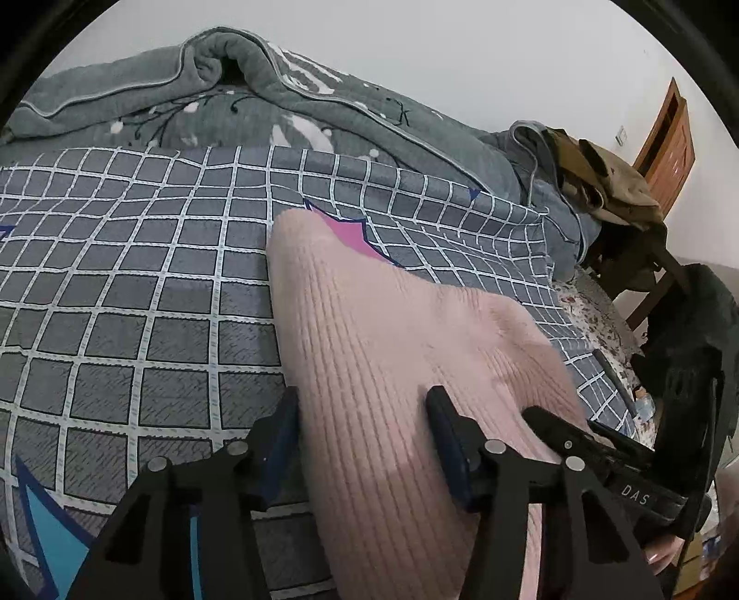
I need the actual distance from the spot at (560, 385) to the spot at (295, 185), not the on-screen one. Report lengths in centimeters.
Estimated: 34.0 centimeters.
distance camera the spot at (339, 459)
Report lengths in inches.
Depth: 3.6 inches.
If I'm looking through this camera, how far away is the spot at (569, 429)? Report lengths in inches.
5.1 inches from the camera.
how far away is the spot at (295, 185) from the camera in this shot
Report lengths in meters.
I'd say 0.311 meters.
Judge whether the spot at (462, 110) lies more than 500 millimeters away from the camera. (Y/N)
Y
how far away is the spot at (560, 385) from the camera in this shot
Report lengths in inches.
It's about 6.3 inches away.
